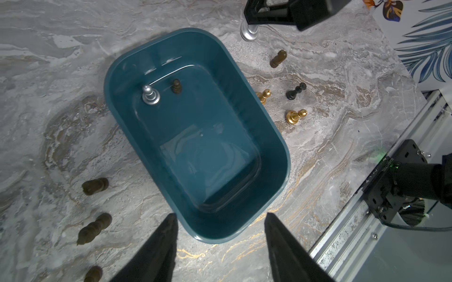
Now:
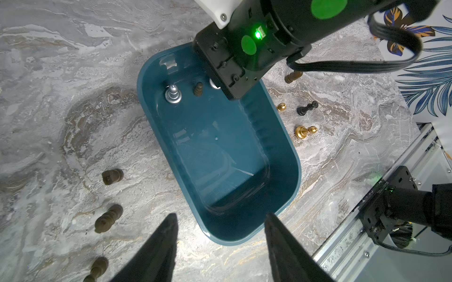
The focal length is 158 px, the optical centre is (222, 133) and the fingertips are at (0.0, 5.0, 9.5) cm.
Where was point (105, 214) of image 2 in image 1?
[90, 224]
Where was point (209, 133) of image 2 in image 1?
[193, 131]
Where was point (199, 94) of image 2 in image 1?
[178, 91]
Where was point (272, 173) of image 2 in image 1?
[263, 163]
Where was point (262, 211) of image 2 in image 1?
[253, 203]
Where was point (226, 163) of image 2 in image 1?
[213, 159]
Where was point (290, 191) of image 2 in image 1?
[281, 179]
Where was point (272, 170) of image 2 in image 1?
[263, 160]
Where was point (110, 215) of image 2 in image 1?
[94, 226]
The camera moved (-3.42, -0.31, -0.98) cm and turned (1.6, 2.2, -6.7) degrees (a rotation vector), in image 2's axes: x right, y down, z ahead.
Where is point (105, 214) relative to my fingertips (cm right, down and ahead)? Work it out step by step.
In image 1: (90, 224)
Lens distortion: small
Corrected for the turn = (90, 224) rotated by (-1.6, -2.2, 6.7) degrees = (66, 216)
Parallax in x = 66 - 105 = -39 px
Pixels from centre = 66 - 222 = -156 px
Depth = (focal length * move right - pixels from centre * move ahead) / parallax = (158 * (-3.42) - (-156) * (-0.98)) / (-39) = (-540.36 - 152.88) / (-39) = -693.24 / (-39) = 17.8 cm
Right of the camera ≈ -13.2 cm
Down from the camera ≈ 8.5 cm
Offset = (right, down, depth) - fingertips = (-13.2, 8.5, 17.8) - (0.0, 5.0, 9.5) = (-13.2, 3.5, 8.3) cm
Between the fingers? no
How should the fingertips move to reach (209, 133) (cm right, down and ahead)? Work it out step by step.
In image 1: (193, 131)
Lens distortion: small
Corrected for the turn = (193, 131) rotated by (-1.6, -2.2, 6.7) degrees = (187, 132)
Parallax in x = 187 - 209 = -22 px
Pixels from centre = 187 - 222 = -35 px
Depth = (focal length * move right - pixels from centre * move ahead) / parallax = (158 * (-3.42) - (-35) * (-0.98)) / (-22) = (-540.36 - 34.3) / (-22) = -574.66 / (-22) = 26.1 cm
Right of the camera = (x - centre x) * depth / focal length = (209 - 222) * 26.1 / 158 = -2.1 cm
Down from the camera = (y - centre y) * depth / focal length = (133 - 133) * 26.1 / 158 = 0.0 cm
Offset = (right, down, depth) - fingertips = (-2.1, 0.0, 26.1) - (0.0, 5.0, 9.5) = (-2.1, -5.0, 16.6) cm
Between the fingers? no
